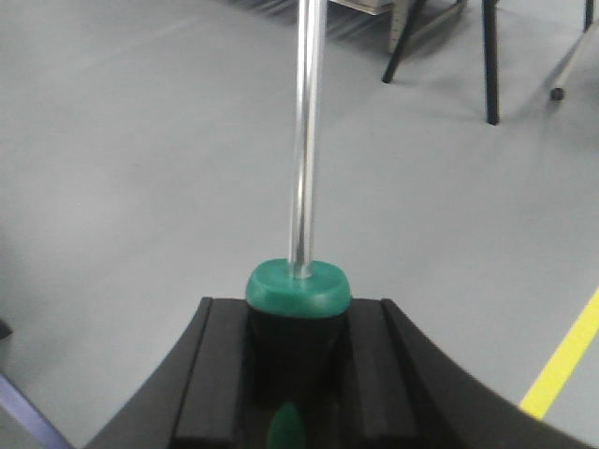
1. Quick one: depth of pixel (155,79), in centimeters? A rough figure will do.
approx. 236 centimeters
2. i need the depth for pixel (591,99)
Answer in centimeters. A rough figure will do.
approx. 204 centimeters
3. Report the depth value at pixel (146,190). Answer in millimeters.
approx. 1799 millimeters
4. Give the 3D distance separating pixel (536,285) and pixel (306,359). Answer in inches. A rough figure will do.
approx. 59 inches
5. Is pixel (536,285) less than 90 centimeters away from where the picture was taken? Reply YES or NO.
NO
